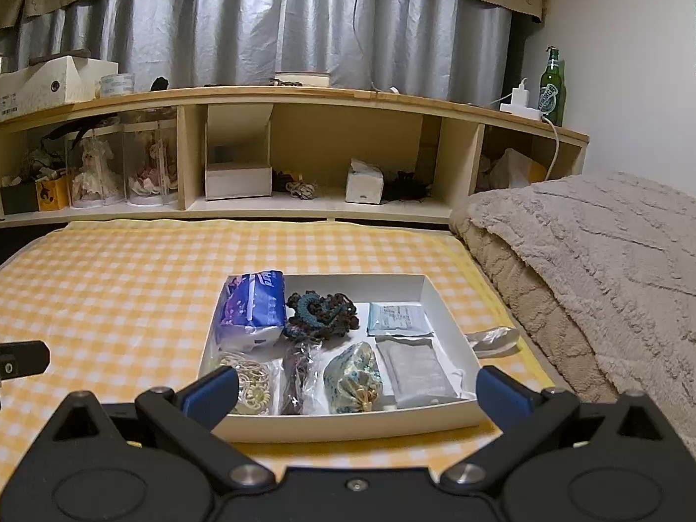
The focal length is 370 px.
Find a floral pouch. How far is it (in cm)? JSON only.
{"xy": [355, 377], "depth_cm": 37.0}
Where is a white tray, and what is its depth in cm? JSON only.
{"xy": [444, 312], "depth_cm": 52.4}
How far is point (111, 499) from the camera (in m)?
0.04
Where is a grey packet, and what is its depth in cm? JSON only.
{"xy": [419, 371], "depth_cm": 42.9}
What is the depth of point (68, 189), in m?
0.78
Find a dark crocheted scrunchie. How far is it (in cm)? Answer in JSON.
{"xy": [320, 312], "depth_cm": 49.6}
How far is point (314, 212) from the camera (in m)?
0.87
